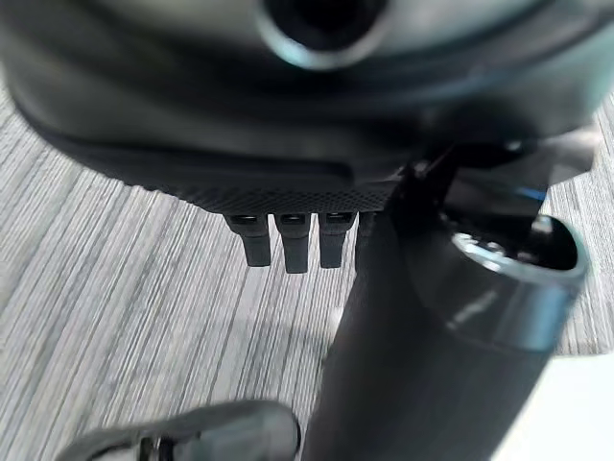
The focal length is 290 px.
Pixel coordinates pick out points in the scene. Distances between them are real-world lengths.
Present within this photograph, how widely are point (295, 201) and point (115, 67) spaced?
0.049m

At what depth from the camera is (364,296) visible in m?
0.072

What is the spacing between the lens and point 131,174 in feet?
0.215

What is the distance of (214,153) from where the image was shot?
6.3cm

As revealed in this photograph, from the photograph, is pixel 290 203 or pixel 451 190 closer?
pixel 451 190

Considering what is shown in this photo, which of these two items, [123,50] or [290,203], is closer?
[123,50]

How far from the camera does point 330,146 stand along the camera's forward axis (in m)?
0.062

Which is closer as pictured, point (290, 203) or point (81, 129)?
point (81, 129)

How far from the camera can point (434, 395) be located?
0.204 ft

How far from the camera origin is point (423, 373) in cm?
6.2

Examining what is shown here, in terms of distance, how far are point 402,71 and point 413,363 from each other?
0.186 ft

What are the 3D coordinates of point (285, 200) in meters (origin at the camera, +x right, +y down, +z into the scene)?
(-0.010, -0.012, 0.085)

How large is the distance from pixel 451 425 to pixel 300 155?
6.8 cm

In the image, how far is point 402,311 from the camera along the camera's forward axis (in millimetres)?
61

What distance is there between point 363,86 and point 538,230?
0.049 meters

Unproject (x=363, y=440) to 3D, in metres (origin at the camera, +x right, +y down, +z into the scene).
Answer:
(0.011, 0.052, 0.076)

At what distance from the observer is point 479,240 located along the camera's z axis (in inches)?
2.34

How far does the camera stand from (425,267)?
0.058m

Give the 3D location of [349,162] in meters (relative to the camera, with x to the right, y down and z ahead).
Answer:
(0.006, -0.018, 0.065)

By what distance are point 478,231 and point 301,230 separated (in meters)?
0.078
